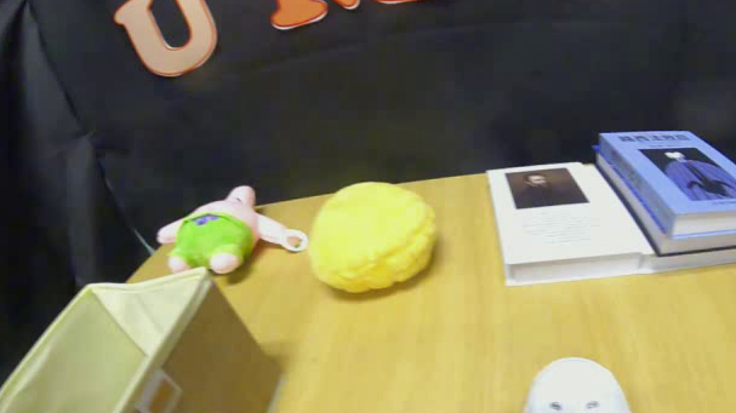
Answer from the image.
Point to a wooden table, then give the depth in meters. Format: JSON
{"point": [411, 353], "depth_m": 0.387}

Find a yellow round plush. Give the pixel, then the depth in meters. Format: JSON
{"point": [372, 236], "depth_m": 0.450}

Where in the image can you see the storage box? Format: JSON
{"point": [114, 389]}

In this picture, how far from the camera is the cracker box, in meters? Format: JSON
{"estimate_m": null}

